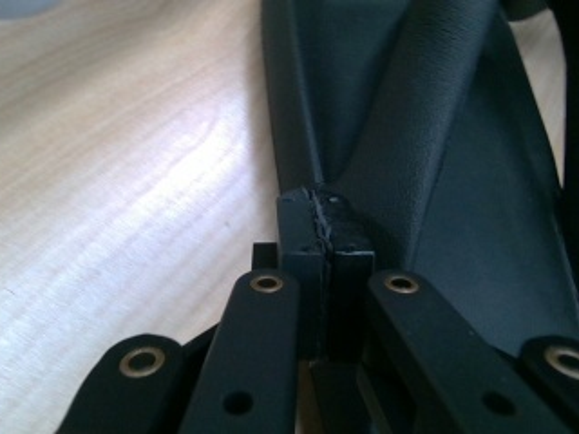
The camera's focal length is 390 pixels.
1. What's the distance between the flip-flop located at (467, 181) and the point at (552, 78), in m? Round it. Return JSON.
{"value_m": 0.10}
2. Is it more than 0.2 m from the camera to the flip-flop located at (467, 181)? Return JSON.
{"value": false}
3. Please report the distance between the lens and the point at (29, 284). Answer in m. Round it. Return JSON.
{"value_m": 0.11}
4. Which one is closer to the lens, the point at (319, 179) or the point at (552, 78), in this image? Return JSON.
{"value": "point at (319, 179)"}
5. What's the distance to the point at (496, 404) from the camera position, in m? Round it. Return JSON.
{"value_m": 0.05}
